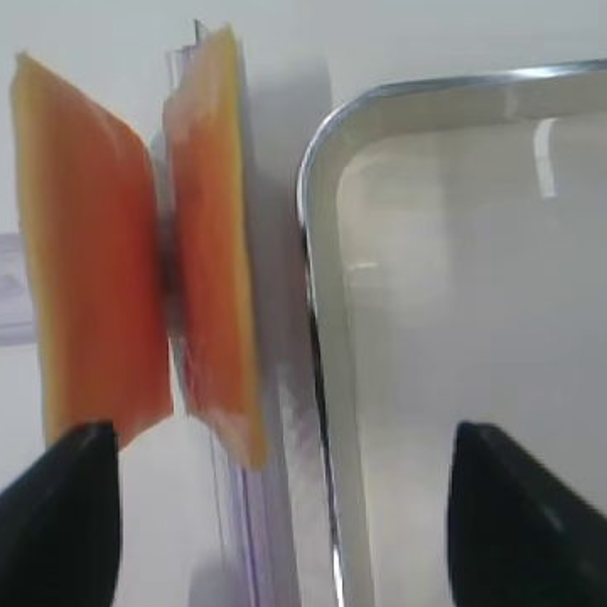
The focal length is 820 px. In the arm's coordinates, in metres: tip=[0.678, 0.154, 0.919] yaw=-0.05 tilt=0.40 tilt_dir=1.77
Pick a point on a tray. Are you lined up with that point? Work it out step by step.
Tray: at (326, 405)
Where the gripper would land: (319, 364)
Gap right in the image ~ 0.002 m
Gap up in the image ~ -0.012 m
Image right, in the arm's axes = (cos(yaw), sin(yaw)) = (cos(-0.05), sin(-0.05)) = (0.999, -0.050)
Image up, in the arm's axes = (-sin(yaw), cos(yaw)) = (0.050, 0.999)
Move = gap right * image right + gap up * image up = 0.002 * (0.999, -0.050) + (-0.012) * (0.050, 0.999) = (0.001, -0.012) m
Goal = tip + move = (0.678, 0.154) + (0.001, -0.012) = (0.679, 0.142) m
Distance to move = sqrt(0.001**2 + (-0.012)**2) = 0.012 m
Lined up (within 0.02 m)? 0.012 < 0.02, so yes
